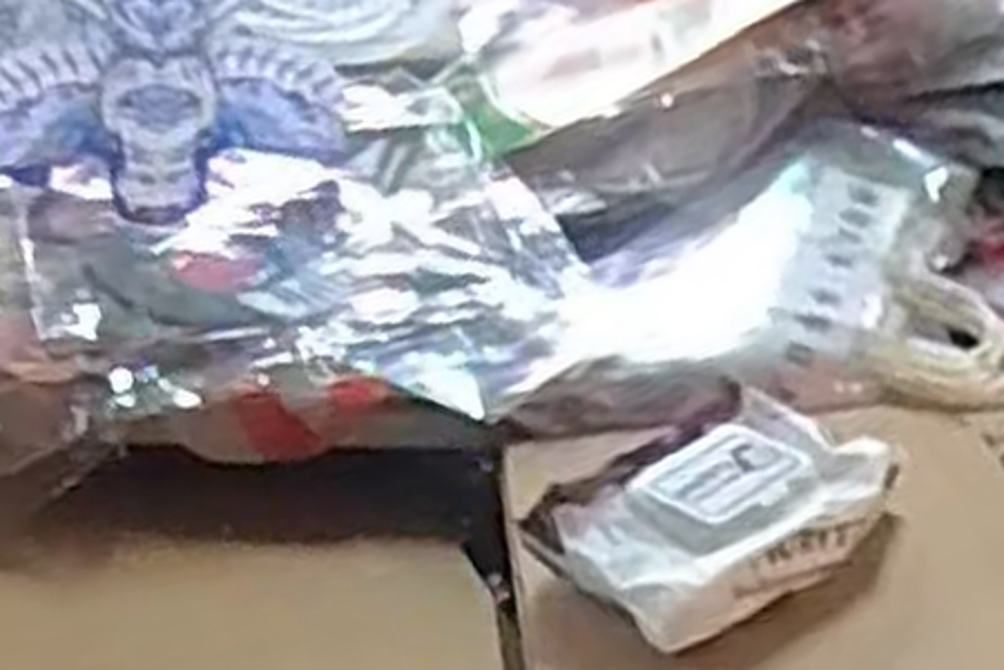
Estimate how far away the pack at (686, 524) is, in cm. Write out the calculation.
Endpoints: (577, 592), (881, 441)
Physical size ~ 17.3 cm
Apparent size = sqrt((881 - 577)**2 + (592 - 441)**2) = 339 px
Focal length ~ 1760 px
Depth = focal length * physical size / apparent size = 1760 * 17.3 / 339 = 89.8 cm
